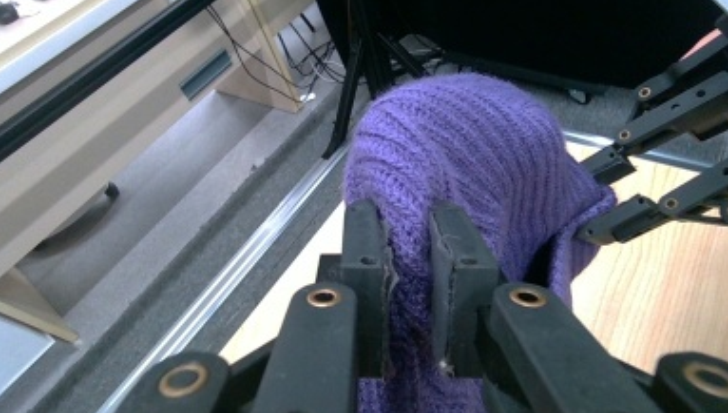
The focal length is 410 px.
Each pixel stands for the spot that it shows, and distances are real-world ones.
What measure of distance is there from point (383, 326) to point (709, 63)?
0.668 feet

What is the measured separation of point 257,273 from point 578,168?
45.62 inches

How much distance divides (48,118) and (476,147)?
2.947ft

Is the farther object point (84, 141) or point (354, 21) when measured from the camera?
point (354, 21)

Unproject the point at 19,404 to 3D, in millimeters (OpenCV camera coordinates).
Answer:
(-990, 569, 1157)

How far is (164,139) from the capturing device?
1.78 meters

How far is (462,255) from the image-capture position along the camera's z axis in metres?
0.08

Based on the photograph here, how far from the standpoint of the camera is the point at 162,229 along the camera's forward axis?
144.5 cm

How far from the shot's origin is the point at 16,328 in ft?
3.63

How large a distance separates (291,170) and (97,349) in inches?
32.35

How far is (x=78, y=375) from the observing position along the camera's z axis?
1172 mm

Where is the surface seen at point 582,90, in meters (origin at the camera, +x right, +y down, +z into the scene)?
(0.715, -0.379, 1.351)

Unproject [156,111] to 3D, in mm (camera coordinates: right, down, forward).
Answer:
(-634, -291, 1246)

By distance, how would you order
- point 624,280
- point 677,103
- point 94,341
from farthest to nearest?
point 94,341 > point 624,280 > point 677,103

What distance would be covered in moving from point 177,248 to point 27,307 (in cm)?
43.7

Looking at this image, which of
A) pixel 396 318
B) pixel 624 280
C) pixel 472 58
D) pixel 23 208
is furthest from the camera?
pixel 472 58

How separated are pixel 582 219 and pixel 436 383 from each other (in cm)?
14.7

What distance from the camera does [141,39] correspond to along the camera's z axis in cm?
83.4

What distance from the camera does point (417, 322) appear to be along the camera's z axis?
9.3 cm

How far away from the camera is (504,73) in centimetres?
147.3

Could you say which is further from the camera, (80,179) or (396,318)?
(80,179)

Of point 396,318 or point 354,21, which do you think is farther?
point 354,21

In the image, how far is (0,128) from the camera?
711 mm
